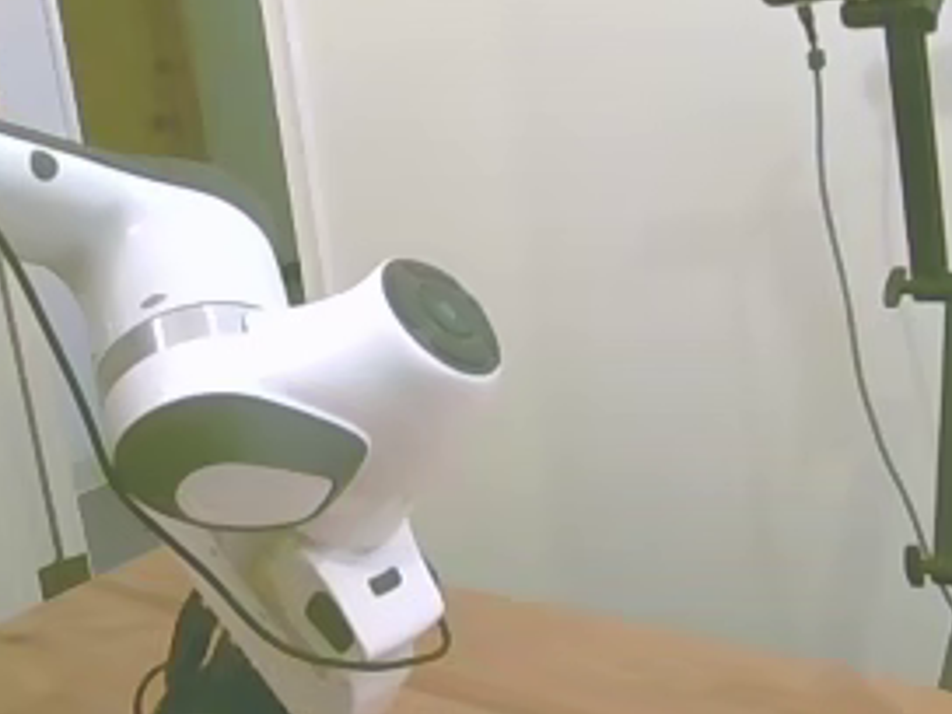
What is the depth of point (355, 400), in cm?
59.9
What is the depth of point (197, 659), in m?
0.80
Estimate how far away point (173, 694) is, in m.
0.83
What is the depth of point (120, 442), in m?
0.58
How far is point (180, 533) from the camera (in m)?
0.77
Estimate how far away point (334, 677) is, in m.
0.71
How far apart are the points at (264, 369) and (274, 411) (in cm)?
1.8
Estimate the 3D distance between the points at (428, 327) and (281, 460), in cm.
8.6
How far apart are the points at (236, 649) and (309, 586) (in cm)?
11.6
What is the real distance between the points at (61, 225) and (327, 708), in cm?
28.5
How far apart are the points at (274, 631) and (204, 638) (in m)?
0.07
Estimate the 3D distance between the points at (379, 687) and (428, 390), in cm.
18.8
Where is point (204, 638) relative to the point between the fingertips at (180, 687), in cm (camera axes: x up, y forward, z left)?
3.9, -4.8, -2.2
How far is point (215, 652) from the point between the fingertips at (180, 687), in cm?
6.6
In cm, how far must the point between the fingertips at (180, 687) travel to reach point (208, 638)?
6.8
